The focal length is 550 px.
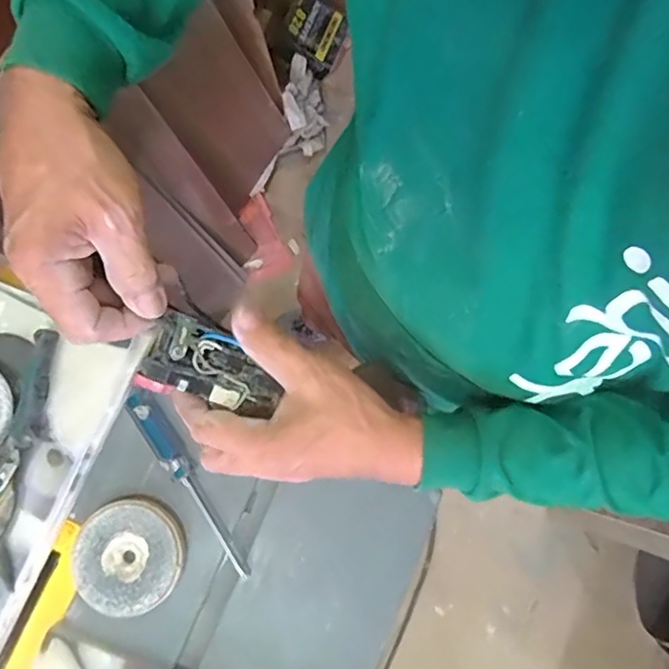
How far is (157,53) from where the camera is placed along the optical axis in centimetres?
34.1

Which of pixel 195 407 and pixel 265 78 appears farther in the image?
pixel 265 78

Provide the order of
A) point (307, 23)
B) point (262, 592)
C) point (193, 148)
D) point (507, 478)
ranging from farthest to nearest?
1. point (307, 23)
2. point (193, 148)
3. point (262, 592)
4. point (507, 478)

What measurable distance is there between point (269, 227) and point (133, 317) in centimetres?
120.2

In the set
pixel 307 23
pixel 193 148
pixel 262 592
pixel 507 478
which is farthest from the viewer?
pixel 307 23

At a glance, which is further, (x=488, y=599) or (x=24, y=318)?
(x=488, y=599)

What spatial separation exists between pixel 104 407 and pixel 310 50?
4.303ft

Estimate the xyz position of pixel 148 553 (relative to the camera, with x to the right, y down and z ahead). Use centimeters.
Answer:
(-17.3, 20.5, 51.0)

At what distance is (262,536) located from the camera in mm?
538

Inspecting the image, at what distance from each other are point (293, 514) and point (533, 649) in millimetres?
1096

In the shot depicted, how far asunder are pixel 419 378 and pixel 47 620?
0.41 meters

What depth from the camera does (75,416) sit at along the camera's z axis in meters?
0.53

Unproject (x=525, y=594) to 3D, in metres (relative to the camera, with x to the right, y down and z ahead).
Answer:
(0.463, 0.633, 1.338)

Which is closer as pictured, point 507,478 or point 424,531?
point 507,478

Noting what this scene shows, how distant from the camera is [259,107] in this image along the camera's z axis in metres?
1.36

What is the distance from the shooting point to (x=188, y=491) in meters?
0.54

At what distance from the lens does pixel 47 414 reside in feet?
1.70

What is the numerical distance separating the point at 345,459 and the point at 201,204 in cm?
104.3

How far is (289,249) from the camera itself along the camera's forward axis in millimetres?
1527

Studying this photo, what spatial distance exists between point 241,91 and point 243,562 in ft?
3.66

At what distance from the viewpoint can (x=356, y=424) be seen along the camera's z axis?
1.124 ft

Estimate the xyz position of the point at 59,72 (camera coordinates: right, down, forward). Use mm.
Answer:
(-145, -138, 287)

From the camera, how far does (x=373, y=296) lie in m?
0.39
